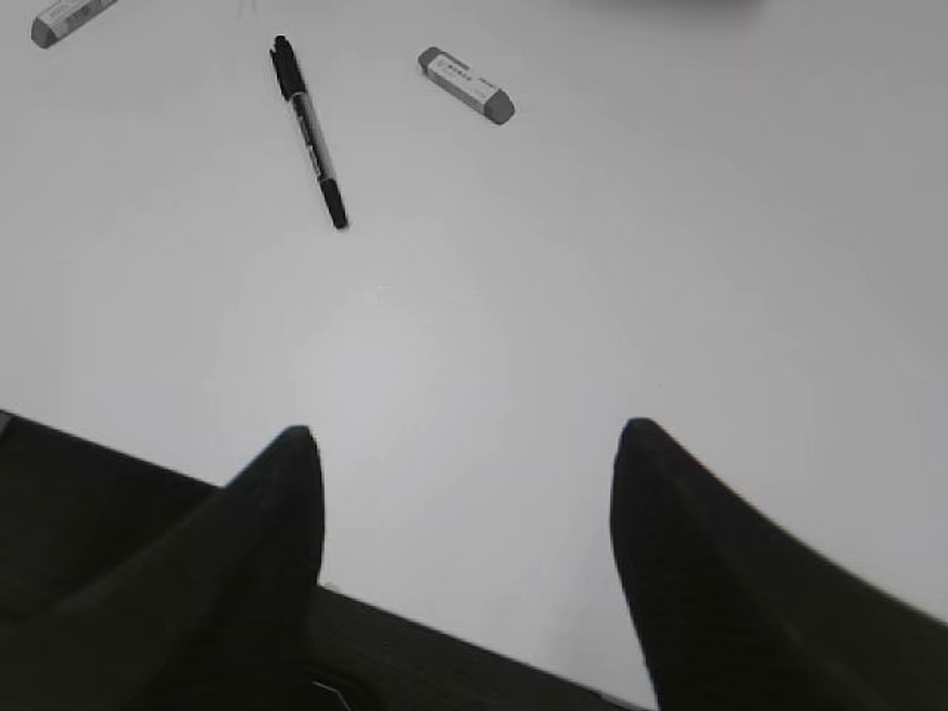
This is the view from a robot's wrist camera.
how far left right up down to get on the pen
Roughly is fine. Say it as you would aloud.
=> left: eight centimetres, up: zero centimetres
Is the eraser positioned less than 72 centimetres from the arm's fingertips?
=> yes
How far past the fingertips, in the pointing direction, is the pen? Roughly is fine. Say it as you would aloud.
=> thirty-two centimetres
